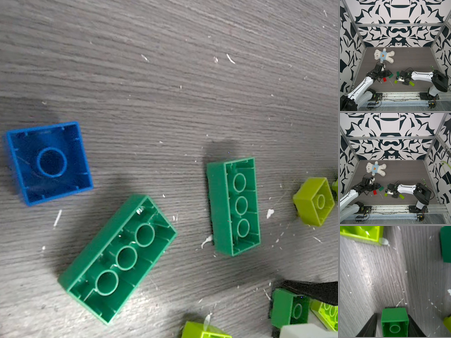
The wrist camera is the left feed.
What does the lego seen at (119, 259) measure across?
A: 35 mm
B: 19 mm
C: 6 mm
D: 11 mm
A: 35 mm
What's the range from the camera to the blue brick seen at (49, 162)?
A: 671 mm
B: 309 mm
C: 142 mm
D: 66 mm
C: 142 mm
